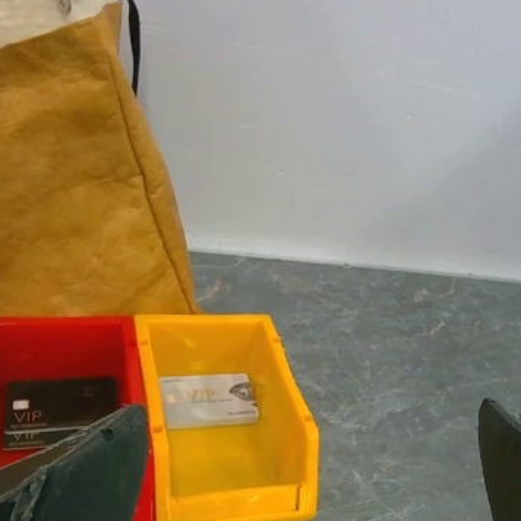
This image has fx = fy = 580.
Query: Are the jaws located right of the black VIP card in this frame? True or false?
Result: True.
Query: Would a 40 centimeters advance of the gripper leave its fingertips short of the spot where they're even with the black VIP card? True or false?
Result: False.
